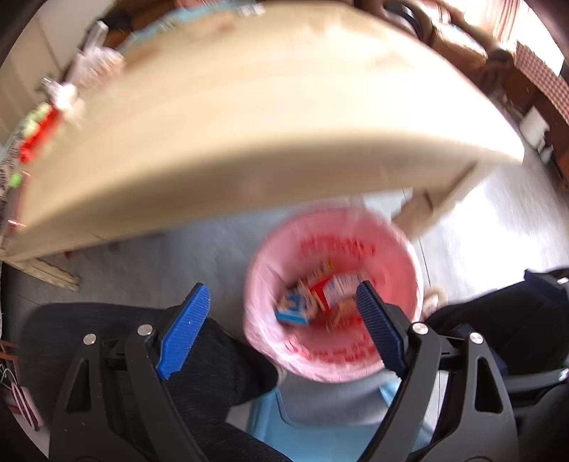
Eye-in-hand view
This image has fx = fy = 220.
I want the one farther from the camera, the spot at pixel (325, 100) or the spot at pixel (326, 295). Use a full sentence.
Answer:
Ranking the spot at pixel (325, 100) and the spot at pixel (326, 295) by depth, the farther comes out as the spot at pixel (326, 295).
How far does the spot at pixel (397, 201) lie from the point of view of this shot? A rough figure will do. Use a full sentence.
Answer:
From the lens, the spot at pixel (397, 201) is about 63 cm away.
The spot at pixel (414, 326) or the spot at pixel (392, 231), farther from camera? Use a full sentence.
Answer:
In this photo, of the spot at pixel (414, 326) and the spot at pixel (392, 231), the more distant one is the spot at pixel (392, 231).
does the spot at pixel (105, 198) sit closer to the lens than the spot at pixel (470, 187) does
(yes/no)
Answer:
yes
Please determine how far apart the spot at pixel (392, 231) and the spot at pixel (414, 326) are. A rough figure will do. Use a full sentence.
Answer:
The vector from the spot at pixel (392, 231) to the spot at pixel (414, 326) has a length of 26 cm.
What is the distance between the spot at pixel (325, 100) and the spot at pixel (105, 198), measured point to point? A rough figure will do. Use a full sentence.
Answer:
From the spot at pixel (325, 100) to the spot at pixel (105, 198) it is 20 cm.
